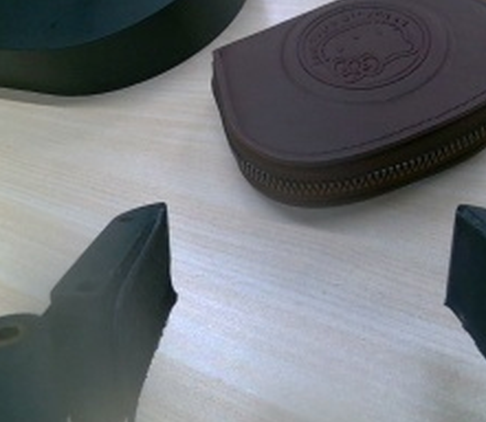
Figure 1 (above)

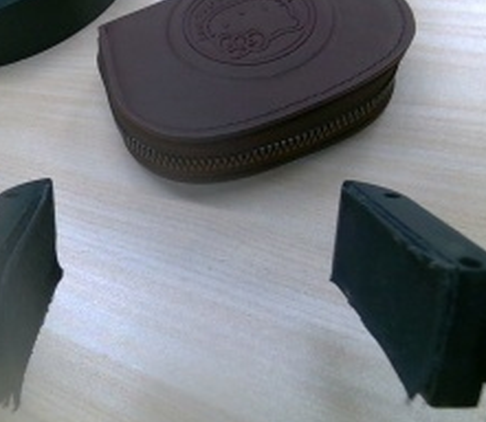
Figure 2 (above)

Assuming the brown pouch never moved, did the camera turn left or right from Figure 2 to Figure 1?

Left

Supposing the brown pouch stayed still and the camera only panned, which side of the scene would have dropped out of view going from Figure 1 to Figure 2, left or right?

Left

